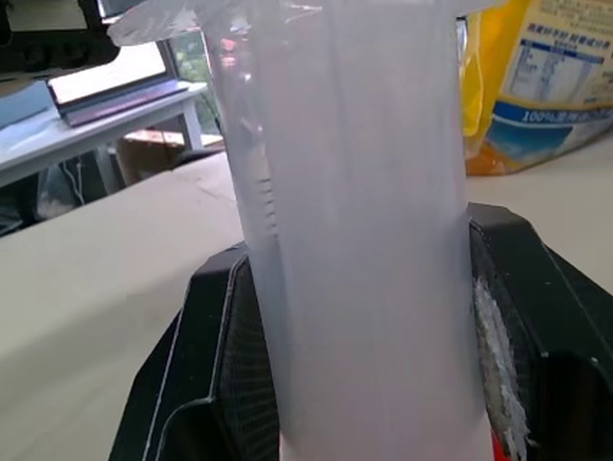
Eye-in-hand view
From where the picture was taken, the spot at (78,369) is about 27.2 cm away.
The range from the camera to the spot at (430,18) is 7.4 cm.
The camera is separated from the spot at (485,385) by 8.3 cm.
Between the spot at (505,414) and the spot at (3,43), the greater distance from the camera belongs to the spot at (3,43).
